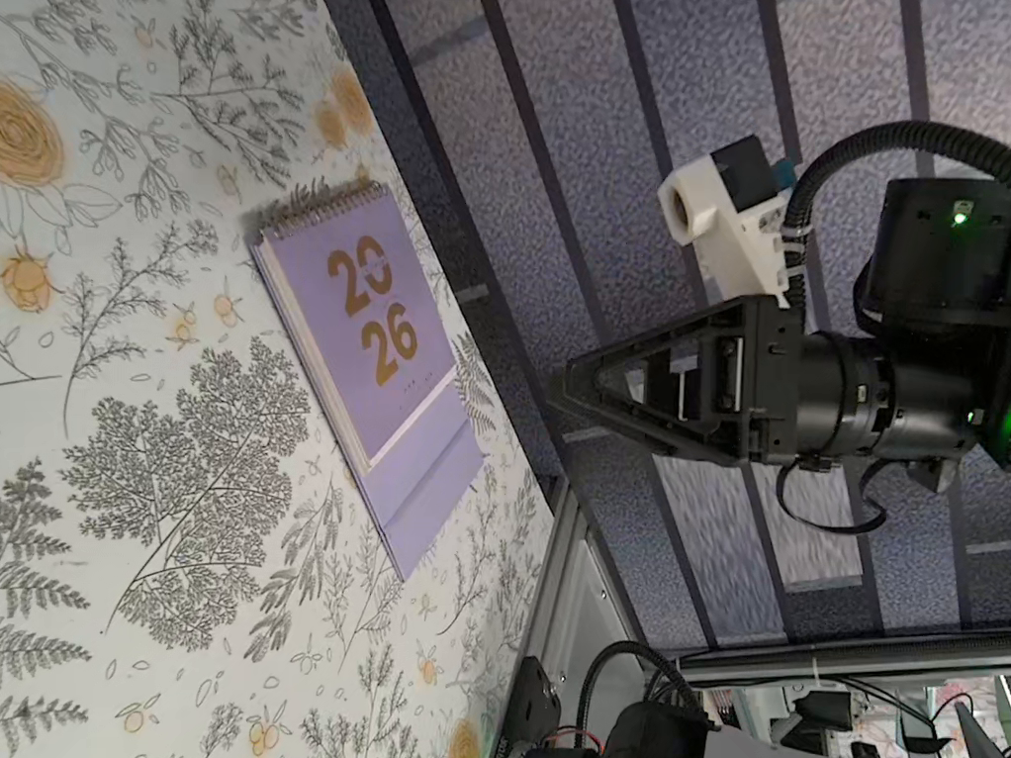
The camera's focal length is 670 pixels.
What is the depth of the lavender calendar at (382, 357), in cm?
43.7
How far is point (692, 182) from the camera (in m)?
0.315
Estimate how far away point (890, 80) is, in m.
0.467
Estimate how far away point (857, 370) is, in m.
0.307
